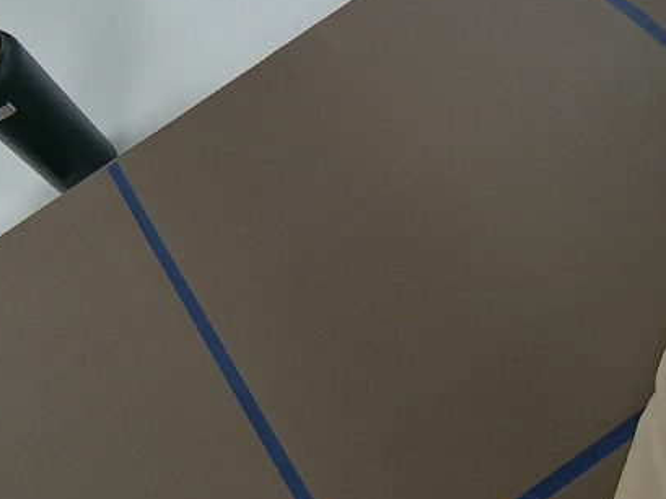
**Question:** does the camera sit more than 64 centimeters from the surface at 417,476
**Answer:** No

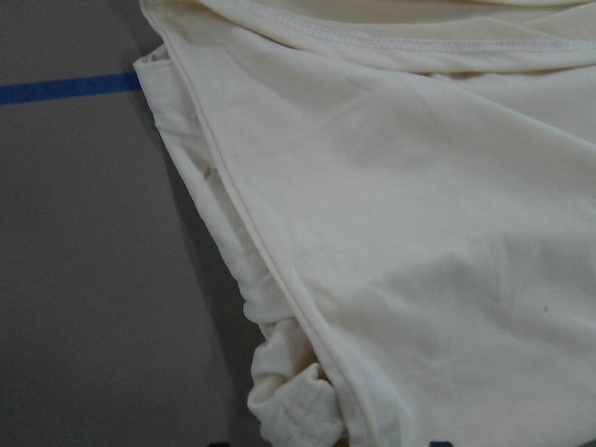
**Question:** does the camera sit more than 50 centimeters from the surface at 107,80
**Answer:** No

